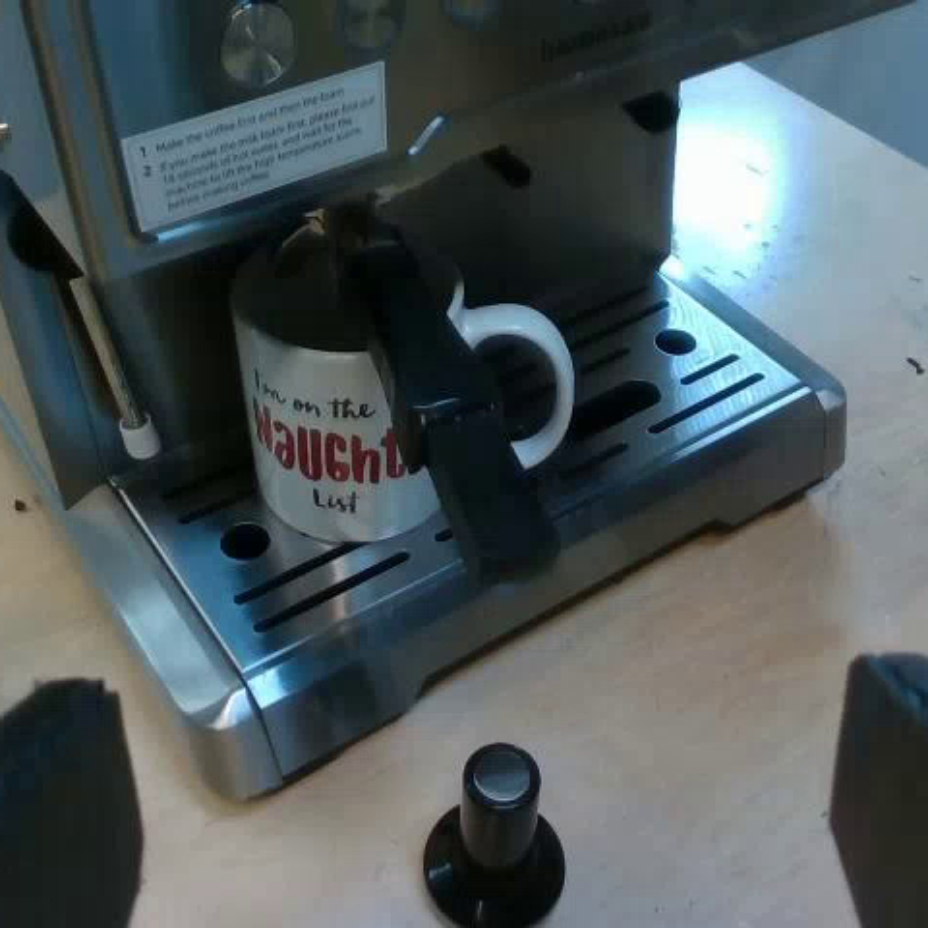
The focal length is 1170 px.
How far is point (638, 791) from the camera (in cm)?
44.2
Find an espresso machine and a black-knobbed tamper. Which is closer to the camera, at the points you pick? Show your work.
Espresso machine: pixel (397, 116), depth: about 30.0 cm
Black-knobbed tamper: pixel (495, 834), depth: about 37.4 cm
Depths: 30.0 < 37.4
Closer: espresso machine
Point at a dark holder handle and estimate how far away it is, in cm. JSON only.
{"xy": [457, 447], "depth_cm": 28.9}
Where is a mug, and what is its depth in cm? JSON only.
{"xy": [331, 418], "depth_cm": 39.8}
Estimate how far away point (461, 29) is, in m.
0.295
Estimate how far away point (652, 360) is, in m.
0.530
